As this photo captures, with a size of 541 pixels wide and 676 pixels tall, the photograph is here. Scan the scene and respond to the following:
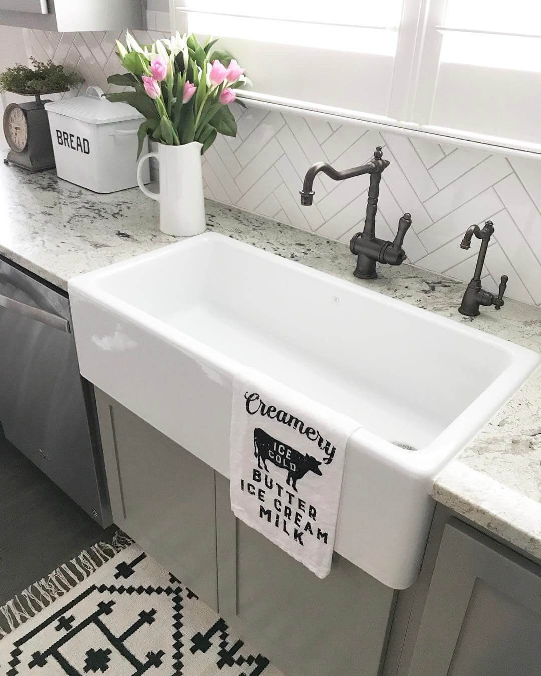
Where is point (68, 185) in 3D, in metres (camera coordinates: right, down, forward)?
(-0.68, -0.51, 2.03)

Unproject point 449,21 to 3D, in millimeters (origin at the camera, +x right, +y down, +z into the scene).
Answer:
(363, -644, 1232)

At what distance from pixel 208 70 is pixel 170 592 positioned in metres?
1.43

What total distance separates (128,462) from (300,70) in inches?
42.6

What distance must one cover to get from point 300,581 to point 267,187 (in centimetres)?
112

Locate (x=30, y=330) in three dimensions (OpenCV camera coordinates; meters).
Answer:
(-0.66, -0.02, 1.66)

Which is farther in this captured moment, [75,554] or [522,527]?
[75,554]

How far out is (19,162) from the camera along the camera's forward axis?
2131mm

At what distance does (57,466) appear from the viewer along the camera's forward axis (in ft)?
6.13

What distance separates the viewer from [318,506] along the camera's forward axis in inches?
39.7

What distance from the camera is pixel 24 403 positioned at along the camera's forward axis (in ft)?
6.17

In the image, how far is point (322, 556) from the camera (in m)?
1.04

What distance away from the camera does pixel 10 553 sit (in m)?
1.84

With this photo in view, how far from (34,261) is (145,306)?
0.94 feet

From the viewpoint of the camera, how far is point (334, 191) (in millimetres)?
1649

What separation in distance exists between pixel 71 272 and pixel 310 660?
40.3 inches

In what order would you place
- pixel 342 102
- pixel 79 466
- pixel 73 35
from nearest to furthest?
pixel 342 102 < pixel 79 466 < pixel 73 35

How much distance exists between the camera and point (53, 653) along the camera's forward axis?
159cm

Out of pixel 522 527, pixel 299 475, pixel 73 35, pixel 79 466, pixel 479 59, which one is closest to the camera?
pixel 522 527

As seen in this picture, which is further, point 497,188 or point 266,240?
point 266,240

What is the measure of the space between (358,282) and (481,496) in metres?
0.72

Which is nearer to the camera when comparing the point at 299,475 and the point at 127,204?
the point at 299,475

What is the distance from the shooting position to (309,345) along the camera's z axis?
5.06ft
